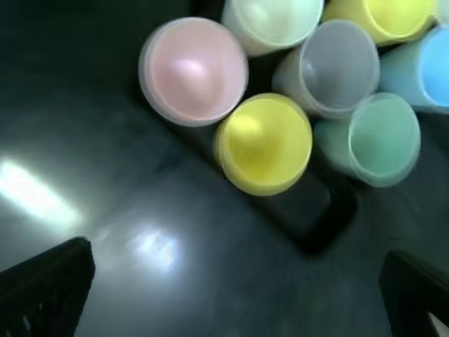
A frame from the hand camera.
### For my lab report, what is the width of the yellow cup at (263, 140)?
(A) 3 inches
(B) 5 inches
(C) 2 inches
A

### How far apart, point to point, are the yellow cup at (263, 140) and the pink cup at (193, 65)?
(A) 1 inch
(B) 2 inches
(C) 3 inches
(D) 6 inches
C

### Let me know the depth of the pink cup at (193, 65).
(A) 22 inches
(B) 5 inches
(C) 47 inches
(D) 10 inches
D

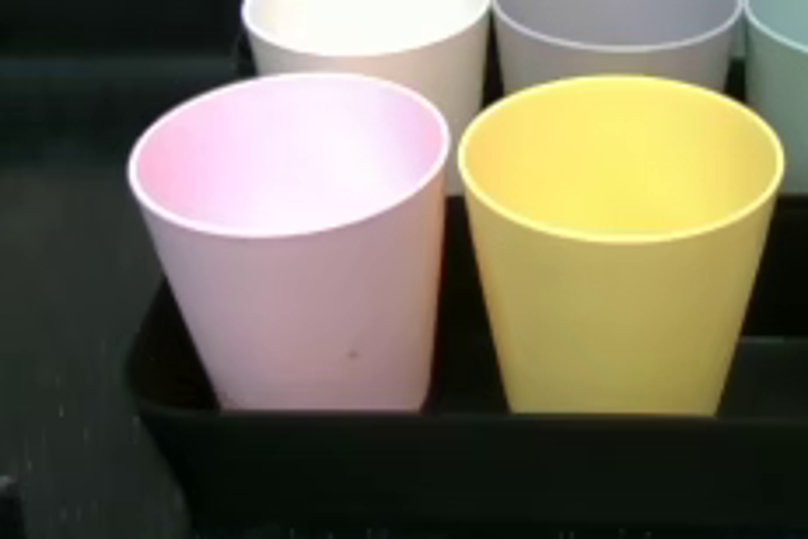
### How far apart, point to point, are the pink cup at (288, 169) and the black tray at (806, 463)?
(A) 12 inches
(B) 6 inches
B

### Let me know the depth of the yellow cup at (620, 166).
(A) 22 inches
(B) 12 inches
B

